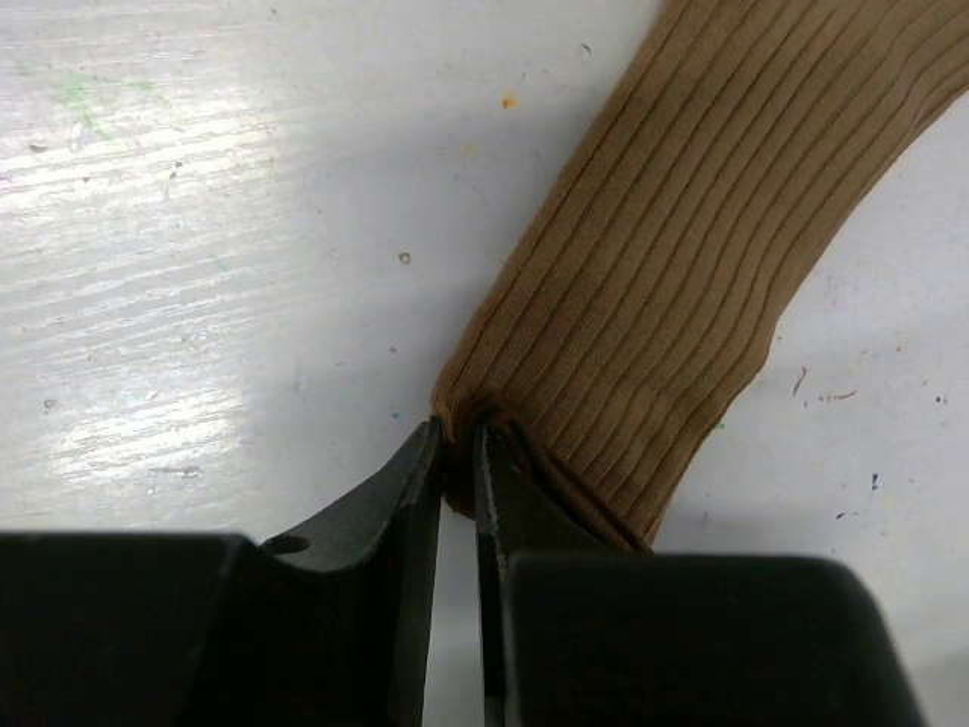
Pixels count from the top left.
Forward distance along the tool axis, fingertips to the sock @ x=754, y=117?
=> 0.063 m
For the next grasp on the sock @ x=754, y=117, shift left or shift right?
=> Right
